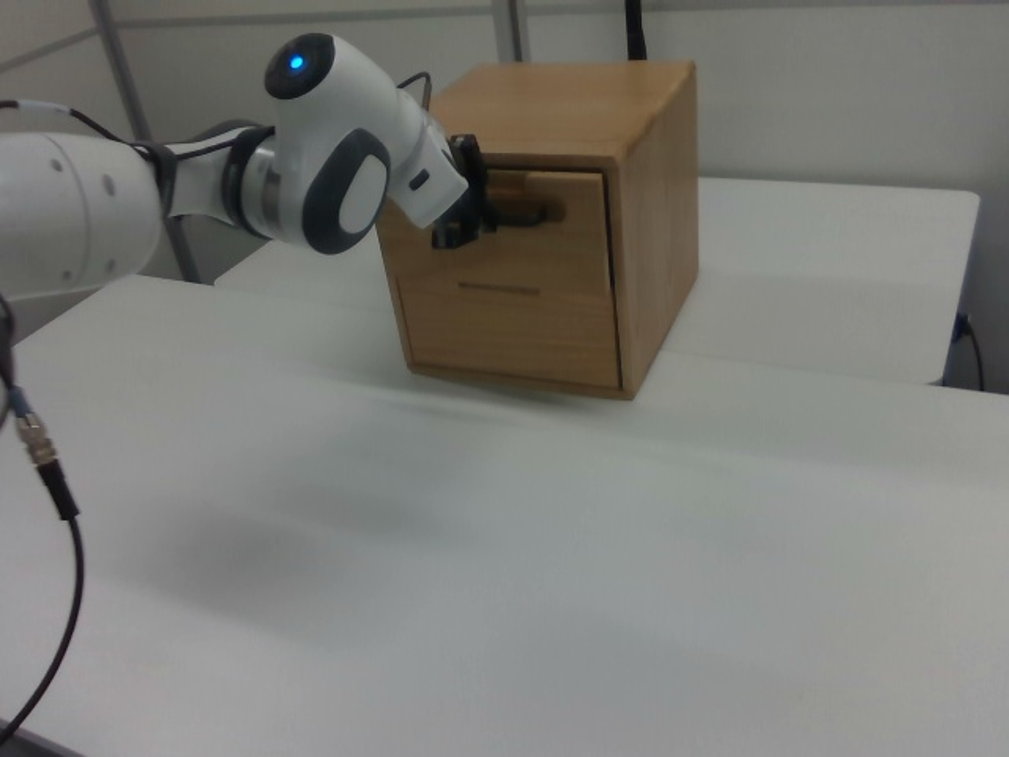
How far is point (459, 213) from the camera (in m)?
1.035
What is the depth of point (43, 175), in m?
0.611
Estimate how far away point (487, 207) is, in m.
1.097
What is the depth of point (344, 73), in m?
0.801
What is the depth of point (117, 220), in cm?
64.5
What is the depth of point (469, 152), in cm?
104.6
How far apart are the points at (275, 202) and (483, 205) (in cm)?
32.0
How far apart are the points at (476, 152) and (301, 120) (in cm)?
29.0
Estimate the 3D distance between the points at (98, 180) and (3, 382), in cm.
15.6
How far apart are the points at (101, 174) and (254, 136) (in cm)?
24.7
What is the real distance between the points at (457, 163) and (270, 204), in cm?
22.2
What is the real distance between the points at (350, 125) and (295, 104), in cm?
5.1
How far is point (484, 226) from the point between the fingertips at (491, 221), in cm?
2.8
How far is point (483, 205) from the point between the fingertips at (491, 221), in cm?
2.9
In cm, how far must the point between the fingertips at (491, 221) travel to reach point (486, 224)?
3.2
